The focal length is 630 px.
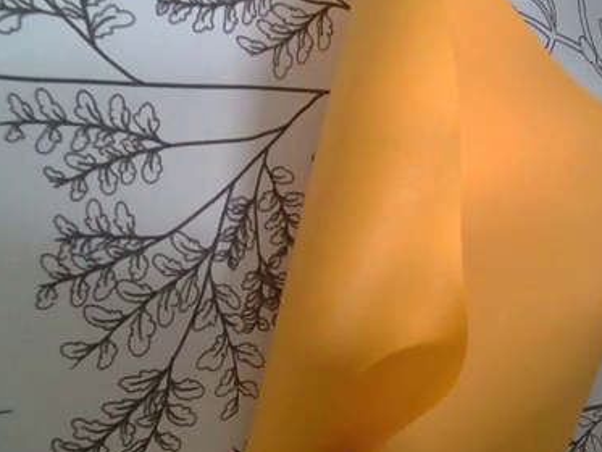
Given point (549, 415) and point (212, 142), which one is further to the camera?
point (549, 415)

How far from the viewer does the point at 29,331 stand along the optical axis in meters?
0.077

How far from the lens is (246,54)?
0.300 feet

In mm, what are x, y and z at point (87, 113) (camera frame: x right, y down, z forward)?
(-27, -14, 82)

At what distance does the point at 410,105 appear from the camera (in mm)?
93

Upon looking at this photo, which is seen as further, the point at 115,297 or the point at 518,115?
the point at 518,115

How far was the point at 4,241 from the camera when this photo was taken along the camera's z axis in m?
0.077

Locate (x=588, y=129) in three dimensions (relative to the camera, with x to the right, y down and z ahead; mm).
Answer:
(55, -19, 120)

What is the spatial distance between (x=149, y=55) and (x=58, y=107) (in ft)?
0.045

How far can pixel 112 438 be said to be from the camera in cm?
8.0

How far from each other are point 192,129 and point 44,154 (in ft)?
0.063

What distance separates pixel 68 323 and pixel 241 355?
23 mm

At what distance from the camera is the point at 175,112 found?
87 mm

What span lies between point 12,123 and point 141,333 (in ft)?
0.098

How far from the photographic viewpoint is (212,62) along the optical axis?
0.089 metres

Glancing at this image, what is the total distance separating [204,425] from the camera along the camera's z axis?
0.281ft

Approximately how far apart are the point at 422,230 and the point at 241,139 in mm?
30

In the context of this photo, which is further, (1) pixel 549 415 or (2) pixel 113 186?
(1) pixel 549 415

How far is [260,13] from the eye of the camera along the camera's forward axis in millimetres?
93

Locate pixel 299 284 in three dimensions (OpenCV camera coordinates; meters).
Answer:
(0.000, 0.008, 0.088)

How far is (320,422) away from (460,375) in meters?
0.029
